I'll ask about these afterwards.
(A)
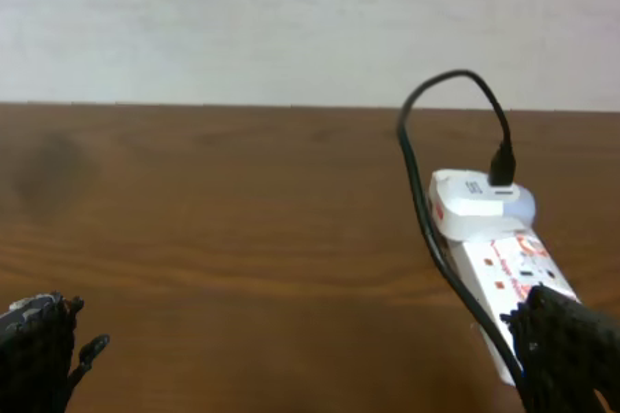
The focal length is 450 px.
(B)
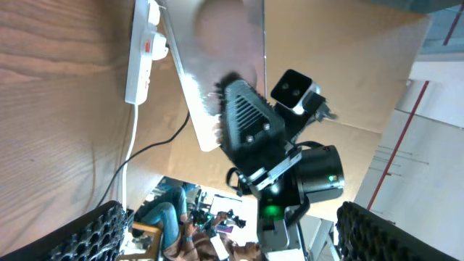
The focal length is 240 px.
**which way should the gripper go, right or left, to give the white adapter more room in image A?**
Left

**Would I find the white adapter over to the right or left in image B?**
Left

